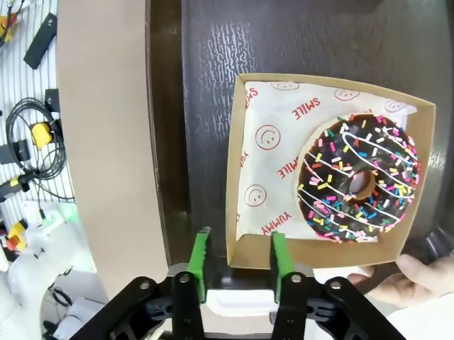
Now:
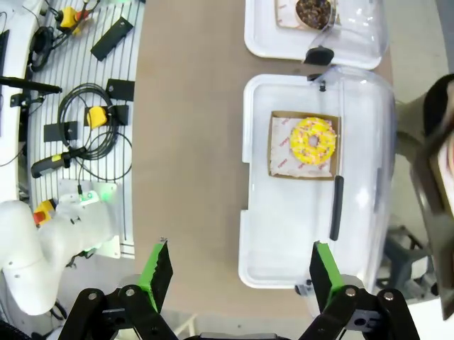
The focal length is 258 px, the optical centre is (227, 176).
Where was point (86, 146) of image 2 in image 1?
[39, 167]
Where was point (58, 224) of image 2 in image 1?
[22, 264]
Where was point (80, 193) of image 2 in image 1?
[43, 218]
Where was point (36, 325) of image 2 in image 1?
[46, 314]
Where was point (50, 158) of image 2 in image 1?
[9, 182]
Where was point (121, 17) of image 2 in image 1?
[49, 13]
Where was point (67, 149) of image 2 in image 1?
[22, 171]
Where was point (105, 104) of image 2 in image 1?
[47, 120]
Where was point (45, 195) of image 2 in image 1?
[15, 216]
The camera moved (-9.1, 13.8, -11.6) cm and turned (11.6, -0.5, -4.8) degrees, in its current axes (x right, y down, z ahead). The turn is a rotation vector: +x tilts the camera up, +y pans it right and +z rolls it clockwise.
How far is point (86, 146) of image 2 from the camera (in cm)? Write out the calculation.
Match in image 1: (39, 167)
Lens distortion: too large to triangulate
Estimated depth ≈ 70.8 cm
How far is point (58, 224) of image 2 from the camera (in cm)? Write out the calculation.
Match in image 1: (22, 264)
Lens distortion: too large to triangulate
Estimated depth ≈ 51.9 cm
